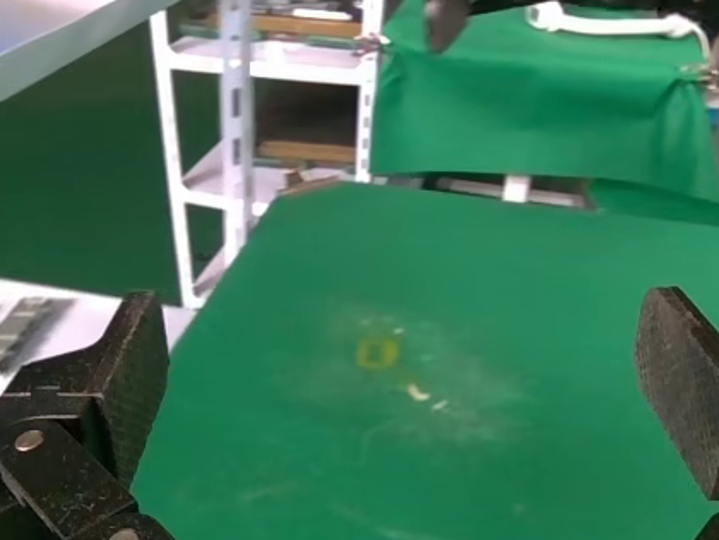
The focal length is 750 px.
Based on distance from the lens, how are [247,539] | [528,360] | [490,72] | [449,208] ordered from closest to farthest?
[247,539], [528,360], [449,208], [490,72]

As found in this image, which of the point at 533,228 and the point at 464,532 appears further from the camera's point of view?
the point at 533,228

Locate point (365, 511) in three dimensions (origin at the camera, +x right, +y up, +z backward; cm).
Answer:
(0.4, -15.4, -47.7)

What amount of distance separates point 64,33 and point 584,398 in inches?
17.32

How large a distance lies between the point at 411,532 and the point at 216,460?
140 mm

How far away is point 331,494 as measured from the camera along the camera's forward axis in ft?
1.60

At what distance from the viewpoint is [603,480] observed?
0.51m

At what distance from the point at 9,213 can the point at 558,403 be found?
7.290ft

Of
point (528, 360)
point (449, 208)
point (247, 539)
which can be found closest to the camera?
point (247, 539)

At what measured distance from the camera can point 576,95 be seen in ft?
4.45

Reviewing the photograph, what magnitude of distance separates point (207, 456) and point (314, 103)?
1.78m

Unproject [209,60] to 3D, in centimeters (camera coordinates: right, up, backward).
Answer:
(-32.6, 45.4, -160.9)

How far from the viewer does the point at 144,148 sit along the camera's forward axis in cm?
277.9

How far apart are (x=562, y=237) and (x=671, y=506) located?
1.109ft

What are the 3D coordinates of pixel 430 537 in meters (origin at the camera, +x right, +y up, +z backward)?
(0.044, -0.166, -0.464)

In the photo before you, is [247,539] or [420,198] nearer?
[247,539]

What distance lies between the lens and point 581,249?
0.76 metres

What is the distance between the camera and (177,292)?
2.04 metres

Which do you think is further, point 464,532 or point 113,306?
point 113,306

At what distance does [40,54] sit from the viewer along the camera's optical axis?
0.36m

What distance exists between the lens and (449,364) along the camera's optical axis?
601 mm

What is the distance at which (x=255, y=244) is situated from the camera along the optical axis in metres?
0.73
